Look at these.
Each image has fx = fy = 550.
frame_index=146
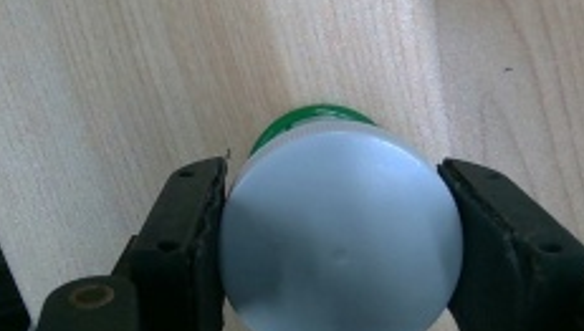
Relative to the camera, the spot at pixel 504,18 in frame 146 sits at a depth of 5.3 inches.
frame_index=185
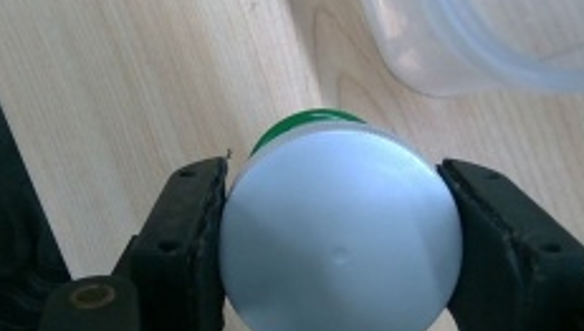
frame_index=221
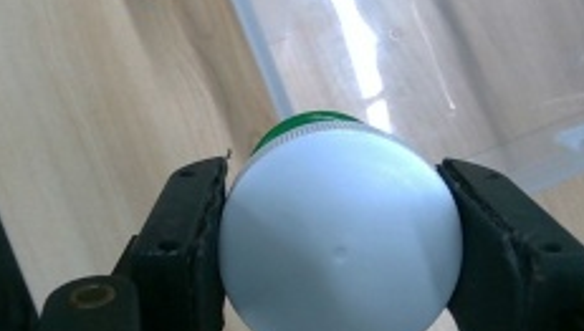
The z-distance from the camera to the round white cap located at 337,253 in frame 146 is 3.3 inches.
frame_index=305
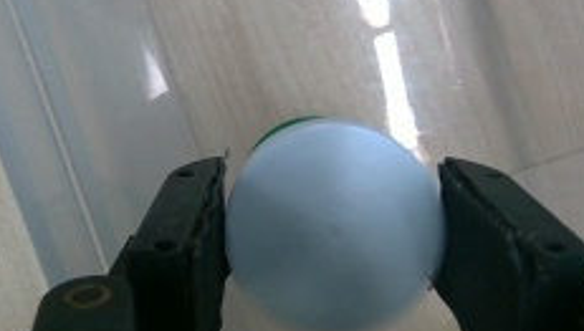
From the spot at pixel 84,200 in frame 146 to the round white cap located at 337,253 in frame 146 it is 3.3 inches.
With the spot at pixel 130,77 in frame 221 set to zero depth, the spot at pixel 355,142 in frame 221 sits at -7.5 inches.
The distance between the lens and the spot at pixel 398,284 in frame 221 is 3.4 inches.
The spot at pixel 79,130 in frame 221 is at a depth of 10.8 inches.
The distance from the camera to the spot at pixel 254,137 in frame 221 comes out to 10.9 inches.
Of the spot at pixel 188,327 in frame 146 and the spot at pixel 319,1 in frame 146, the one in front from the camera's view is the spot at pixel 188,327 in frame 146.
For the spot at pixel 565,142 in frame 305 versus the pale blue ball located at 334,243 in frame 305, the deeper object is the spot at pixel 565,142 in frame 305.
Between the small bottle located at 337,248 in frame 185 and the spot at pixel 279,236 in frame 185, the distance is 0.4 inches.
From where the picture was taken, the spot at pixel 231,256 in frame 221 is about 3.5 inches away.
